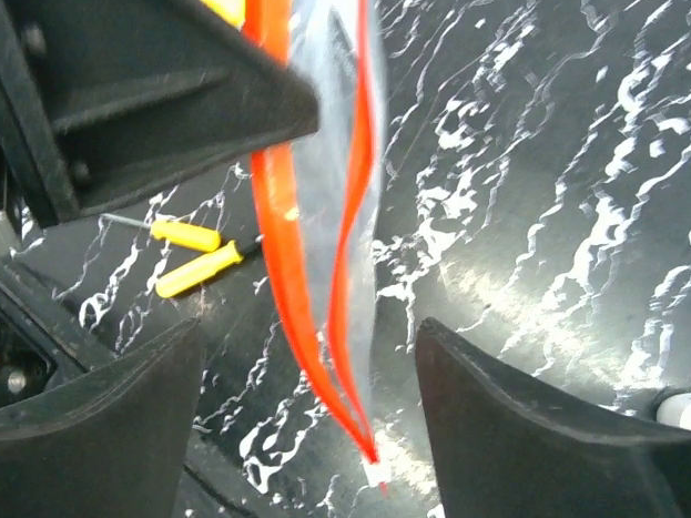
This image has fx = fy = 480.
The picture puts the point at (1, 158) at a depth of 9.8 cm.
Measured from the camera, the point at (293, 130) is 14.7 cm away.
Looking at the point at (59, 343) and the point at (491, 334), the camera sits closer to the point at (491, 334).
Relative to the camera, the point at (265, 287) sits at a depth of 40.3 cm.
In this image, the depth of the point at (394, 58) is roughly 41.5 cm.
The point at (326, 30) sits 14.1 cm from the camera.
The distance of the point at (326, 30) from the point at (394, 58) is about 29.7 cm.
